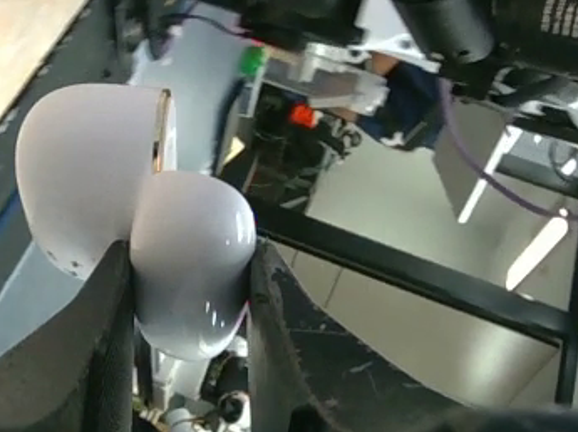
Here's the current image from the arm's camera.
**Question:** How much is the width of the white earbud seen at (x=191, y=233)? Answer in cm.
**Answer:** 2.0 cm

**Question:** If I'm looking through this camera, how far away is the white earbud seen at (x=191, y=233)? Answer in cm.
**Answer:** 12.3 cm

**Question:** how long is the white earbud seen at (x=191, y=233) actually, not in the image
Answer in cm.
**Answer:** 3.5 cm

